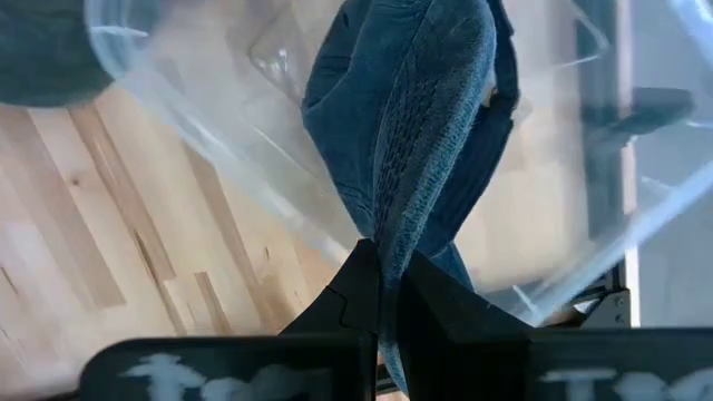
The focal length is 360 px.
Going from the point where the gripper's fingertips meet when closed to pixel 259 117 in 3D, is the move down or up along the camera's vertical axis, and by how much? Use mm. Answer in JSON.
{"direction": "up", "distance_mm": 86}

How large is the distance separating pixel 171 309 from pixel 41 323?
0.130 metres

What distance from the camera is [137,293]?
347mm

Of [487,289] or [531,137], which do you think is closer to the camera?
[531,137]

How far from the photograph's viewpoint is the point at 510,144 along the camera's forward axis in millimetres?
312

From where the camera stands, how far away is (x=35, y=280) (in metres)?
0.340

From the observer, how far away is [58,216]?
1.056ft

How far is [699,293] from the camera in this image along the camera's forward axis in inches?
14.25

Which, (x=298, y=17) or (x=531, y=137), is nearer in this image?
(x=298, y=17)

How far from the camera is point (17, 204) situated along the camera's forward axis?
318 millimetres

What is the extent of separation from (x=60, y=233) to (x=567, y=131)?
46.1 cm

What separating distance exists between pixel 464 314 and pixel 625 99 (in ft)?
1.101

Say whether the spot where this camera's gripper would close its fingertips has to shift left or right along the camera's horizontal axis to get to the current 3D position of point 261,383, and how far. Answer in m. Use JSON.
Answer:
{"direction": "left", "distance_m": 0.020}

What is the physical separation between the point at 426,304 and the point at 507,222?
29.3cm

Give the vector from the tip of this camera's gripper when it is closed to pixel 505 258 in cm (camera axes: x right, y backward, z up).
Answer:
(13.4, -23.6, -3.9)

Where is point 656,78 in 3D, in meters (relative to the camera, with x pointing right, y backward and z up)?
(0.252, -0.299, 0.101)

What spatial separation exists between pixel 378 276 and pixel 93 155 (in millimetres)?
326

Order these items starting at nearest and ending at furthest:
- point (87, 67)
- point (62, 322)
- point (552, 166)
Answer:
1. point (87, 67)
2. point (552, 166)
3. point (62, 322)

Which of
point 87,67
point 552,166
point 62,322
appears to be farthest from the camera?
point 62,322

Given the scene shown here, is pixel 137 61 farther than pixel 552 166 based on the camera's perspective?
No

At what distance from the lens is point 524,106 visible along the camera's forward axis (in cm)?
30.3

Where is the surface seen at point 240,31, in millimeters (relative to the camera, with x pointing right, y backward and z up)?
(-89, -282, 131)

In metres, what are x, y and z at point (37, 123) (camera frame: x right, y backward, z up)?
(-0.263, -0.297, 0.063)

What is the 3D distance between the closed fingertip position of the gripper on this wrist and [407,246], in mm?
20

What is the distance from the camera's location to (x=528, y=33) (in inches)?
11.27

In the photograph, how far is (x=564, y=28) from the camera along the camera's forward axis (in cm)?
28.6

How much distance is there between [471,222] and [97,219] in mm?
340
